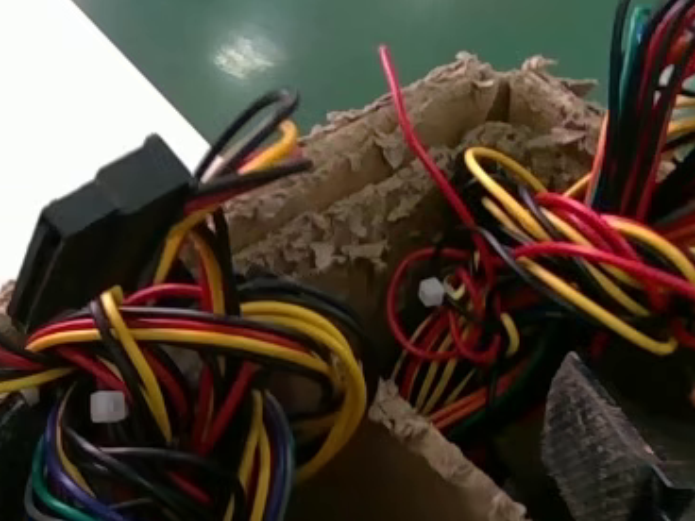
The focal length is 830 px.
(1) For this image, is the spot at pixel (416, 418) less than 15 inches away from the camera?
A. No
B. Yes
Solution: B
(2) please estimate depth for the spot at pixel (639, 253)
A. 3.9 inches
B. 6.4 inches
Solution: B
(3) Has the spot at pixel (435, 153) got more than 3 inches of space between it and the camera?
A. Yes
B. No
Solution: A
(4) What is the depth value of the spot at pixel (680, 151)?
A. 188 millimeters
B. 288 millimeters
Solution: A
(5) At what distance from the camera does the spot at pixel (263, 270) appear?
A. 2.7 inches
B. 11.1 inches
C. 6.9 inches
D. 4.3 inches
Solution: C
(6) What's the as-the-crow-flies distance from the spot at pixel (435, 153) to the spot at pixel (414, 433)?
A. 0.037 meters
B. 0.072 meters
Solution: B
